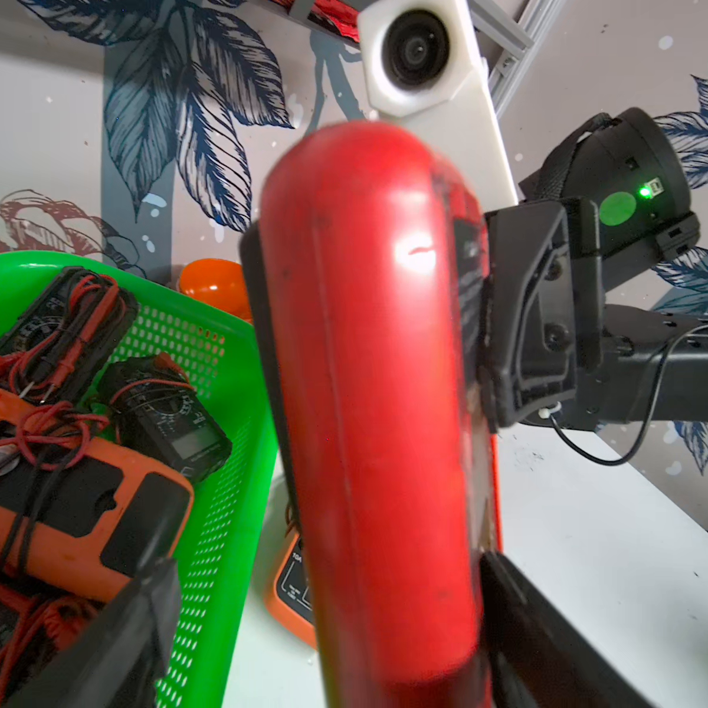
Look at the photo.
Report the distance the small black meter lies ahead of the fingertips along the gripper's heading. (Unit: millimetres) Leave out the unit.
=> 209
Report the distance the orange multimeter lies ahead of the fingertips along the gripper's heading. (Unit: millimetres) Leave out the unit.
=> 110
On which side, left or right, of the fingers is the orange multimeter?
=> left
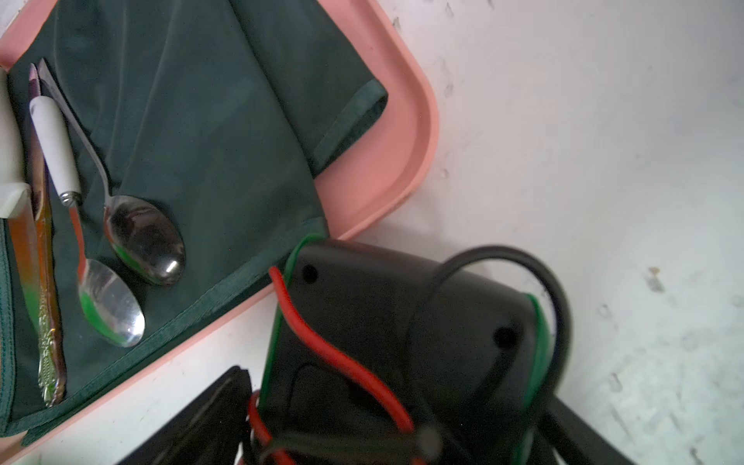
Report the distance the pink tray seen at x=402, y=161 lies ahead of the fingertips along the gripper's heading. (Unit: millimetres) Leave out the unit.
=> 49
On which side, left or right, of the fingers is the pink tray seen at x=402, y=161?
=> right
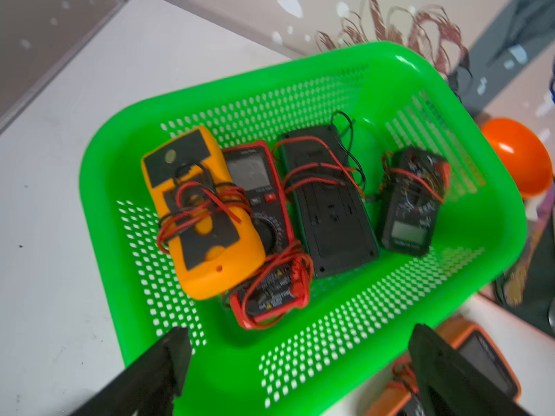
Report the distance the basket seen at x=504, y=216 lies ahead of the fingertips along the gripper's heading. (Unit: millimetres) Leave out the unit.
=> 150
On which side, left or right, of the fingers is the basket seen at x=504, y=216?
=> right
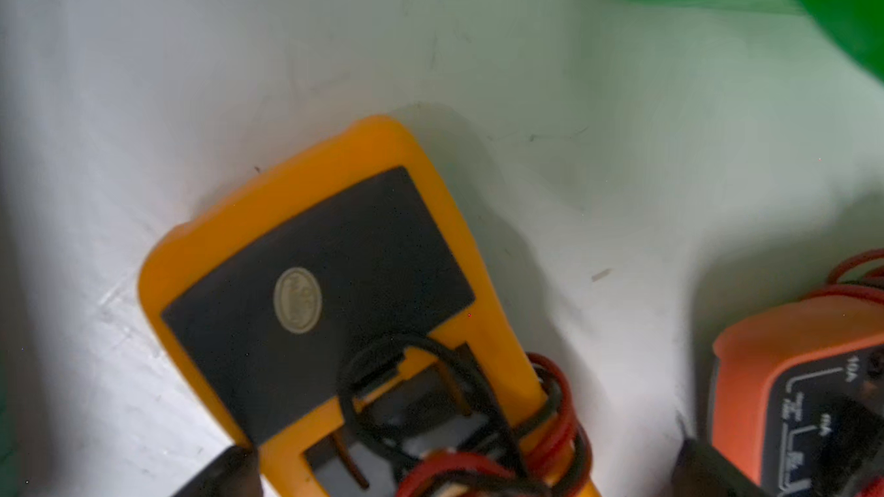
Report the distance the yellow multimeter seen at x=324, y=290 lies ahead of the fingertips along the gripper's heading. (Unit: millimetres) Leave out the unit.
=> 11
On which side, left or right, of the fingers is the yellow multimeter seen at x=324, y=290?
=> left
